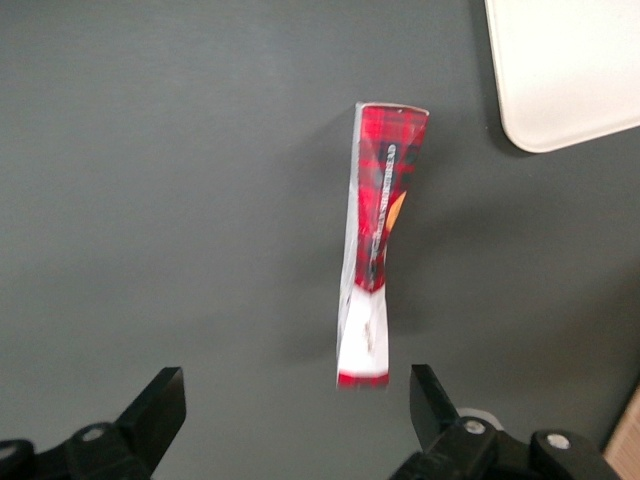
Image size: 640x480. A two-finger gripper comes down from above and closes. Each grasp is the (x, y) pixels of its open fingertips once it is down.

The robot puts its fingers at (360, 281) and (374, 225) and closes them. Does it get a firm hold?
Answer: No

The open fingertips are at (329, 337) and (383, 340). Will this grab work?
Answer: No

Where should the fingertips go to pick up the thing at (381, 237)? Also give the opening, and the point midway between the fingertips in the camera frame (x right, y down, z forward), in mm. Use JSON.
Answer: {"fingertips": [[336, 252], [397, 256]], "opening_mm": 44, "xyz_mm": [32, 7, 282]}

